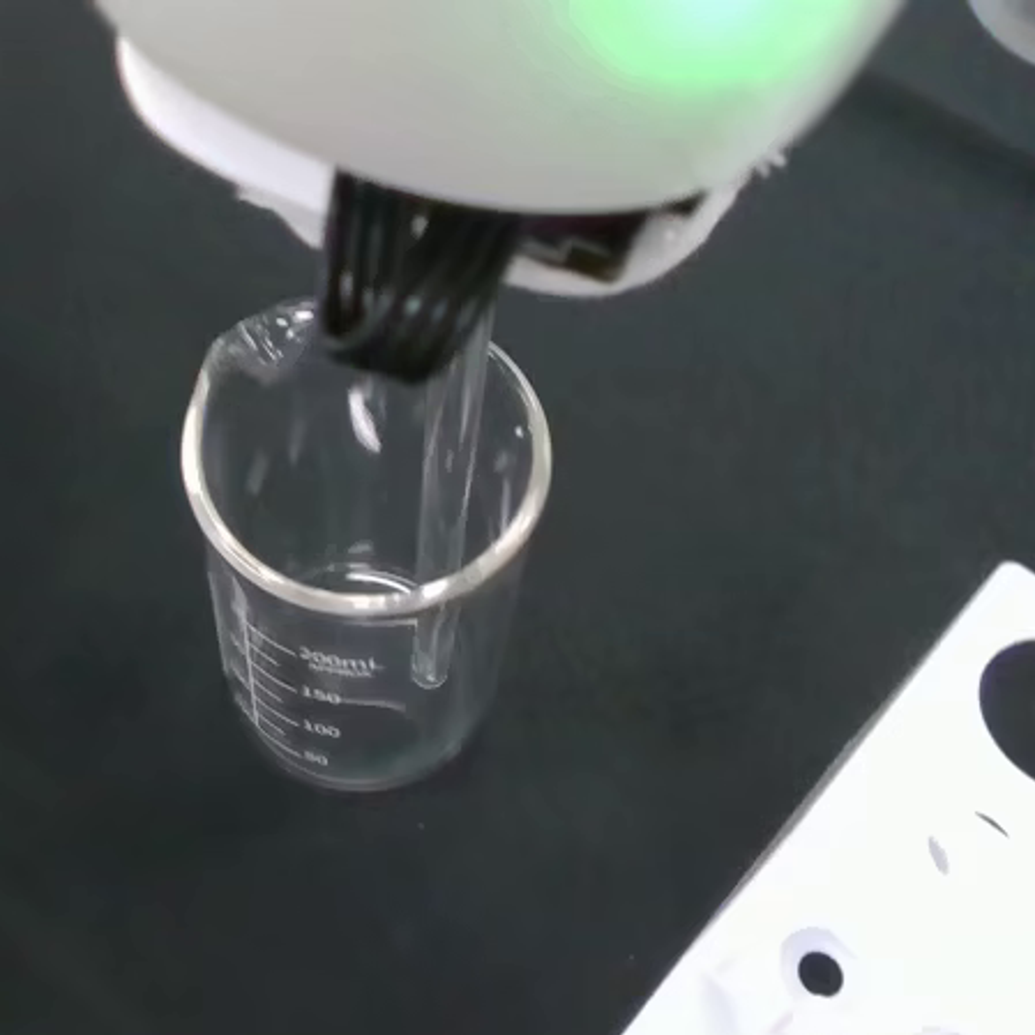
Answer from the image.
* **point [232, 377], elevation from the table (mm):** 92
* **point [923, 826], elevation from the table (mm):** 85
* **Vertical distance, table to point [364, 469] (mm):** 52
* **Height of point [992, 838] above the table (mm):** 83
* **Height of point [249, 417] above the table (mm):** 81
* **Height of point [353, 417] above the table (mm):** 69
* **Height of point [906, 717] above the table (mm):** 86
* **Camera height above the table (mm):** 312
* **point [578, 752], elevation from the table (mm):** 0
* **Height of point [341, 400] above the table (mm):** 74
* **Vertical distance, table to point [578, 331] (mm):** 0
